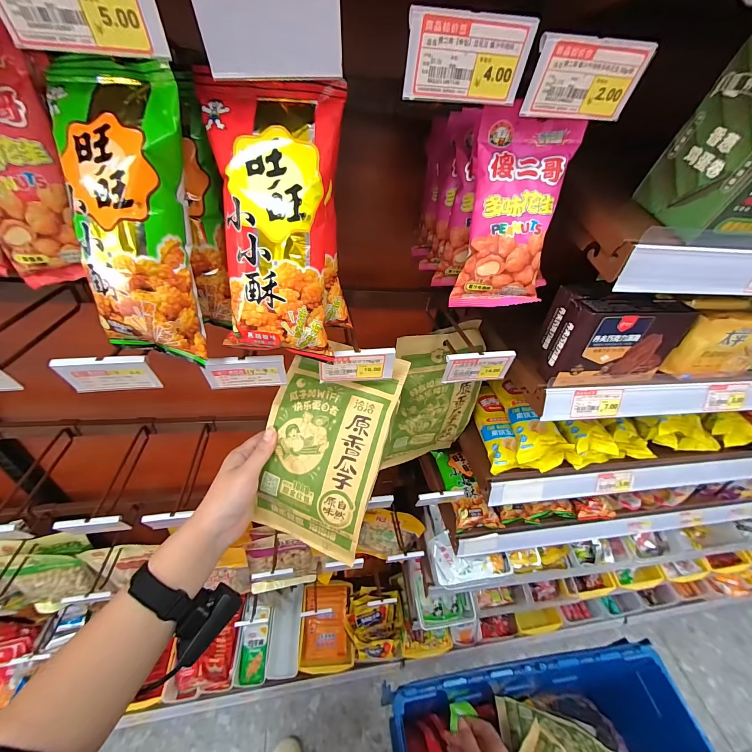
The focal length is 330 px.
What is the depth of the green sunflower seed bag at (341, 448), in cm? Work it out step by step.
Edge pixels: (401, 359), (342, 563)
True span: about 25.5 cm
Span in the image = sqrt((401 - 342)^2 + (563 - 359)^2) = 212 px
Distance from the camera = focal length * true span / span in the image = 330 * 25.5 / 212 = 39.7 cm
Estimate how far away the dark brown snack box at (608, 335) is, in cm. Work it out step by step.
Edge pixels: (540, 333), (688, 333)
True span: about 18.4 cm
Span in the image = 688 - 540 = 148 px
Distance from the camera = focal length * true span / span in the image = 330 * 18.4 / 148 = 41.0 cm
